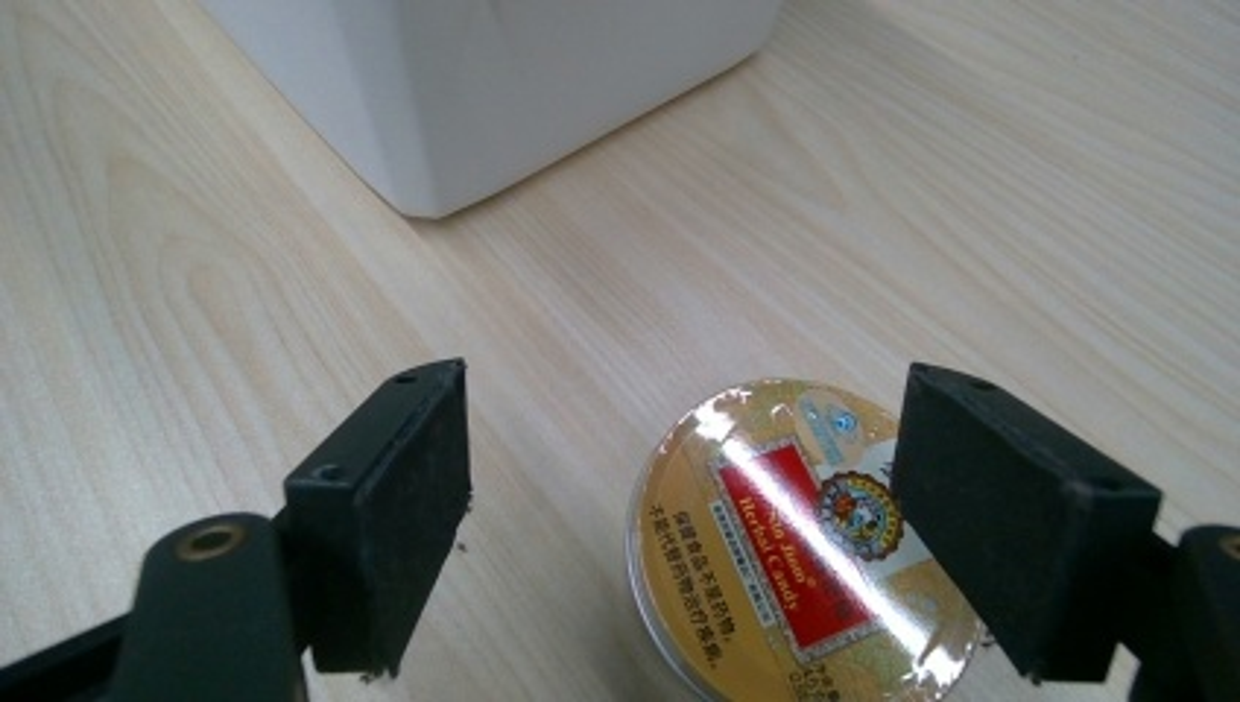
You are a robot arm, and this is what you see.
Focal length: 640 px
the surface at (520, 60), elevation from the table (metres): 0.04
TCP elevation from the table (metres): 0.05
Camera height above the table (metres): 0.15
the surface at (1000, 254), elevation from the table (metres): 0.00
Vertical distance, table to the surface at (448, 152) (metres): 0.03
